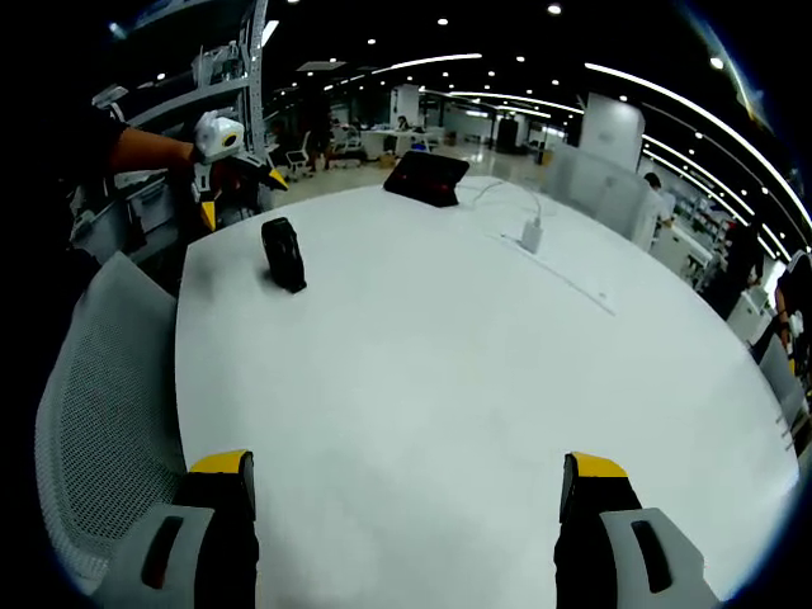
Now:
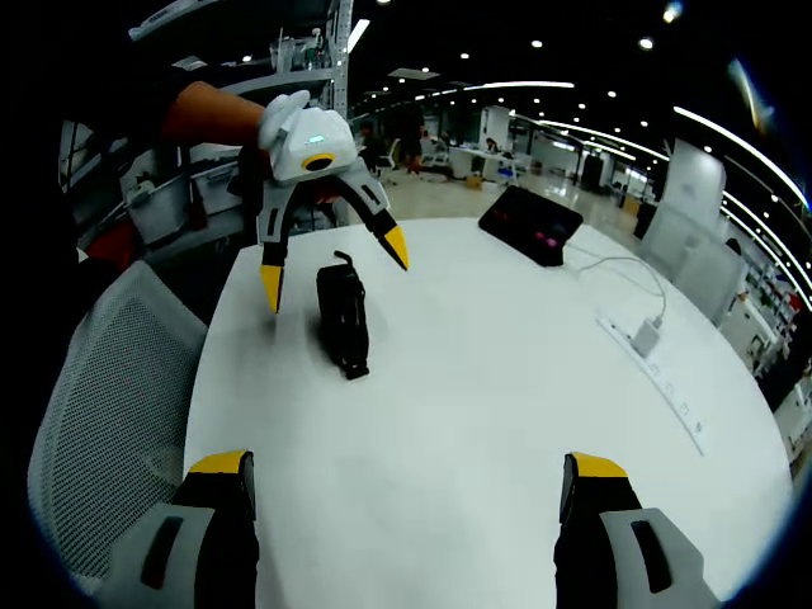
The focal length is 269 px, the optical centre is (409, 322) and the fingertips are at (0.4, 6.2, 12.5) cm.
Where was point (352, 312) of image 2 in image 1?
[289, 245]
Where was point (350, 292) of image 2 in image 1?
[286, 232]
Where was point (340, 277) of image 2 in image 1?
[278, 223]
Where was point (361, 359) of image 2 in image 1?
[300, 279]
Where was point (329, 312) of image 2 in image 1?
[274, 251]
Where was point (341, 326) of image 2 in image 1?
[284, 257]
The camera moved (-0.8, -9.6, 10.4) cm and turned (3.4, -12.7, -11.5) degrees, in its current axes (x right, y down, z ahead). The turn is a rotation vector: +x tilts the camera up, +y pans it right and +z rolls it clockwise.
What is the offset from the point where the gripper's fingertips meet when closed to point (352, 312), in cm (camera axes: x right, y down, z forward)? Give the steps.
Match in image 1: (289, 245)
Lens distortion: too large to triangulate
Depth ≈ 26.1 cm
Right of the camera = (x − centre x) × depth ÷ focal length = (352 − 409) × 26.1 ÷ 269 = -5.5 cm
Down from the camera = (y − centre y) × depth ÷ focal length = (312 − 322) × 26.1 ÷ 269 = -1.0 cm
From the fingertips = (right, down, depth) − fingertips = (-5.5, -1.0, 26.1) − (0.4, 6.2, 12.5) = (-5.9, -7.2, 13.6) cm
Between the fingers? no
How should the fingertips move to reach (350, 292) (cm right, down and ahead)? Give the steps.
Match in image 1: (286, 232)
Lens distortion: too large to triangulate
Depth ≈ 25.8 cm
Right of the camera = (x − centre x) × depth ÷ focal length = (350 − 409) × 25.8 ÷ 269 = -5.7 cm
Down from the camera = (y − centre y) × depth ÷ focal length = (292 − 322) × 25.8 ÷ 269 = -2.9 cm
From the fingertips = (right, down, depth) − fingertips = (-5.7, -2.9, 25.8) − (0.4, 6.2, 12.5) = (-6.1, -9.1, 13.3) cm
Between the fingers? no
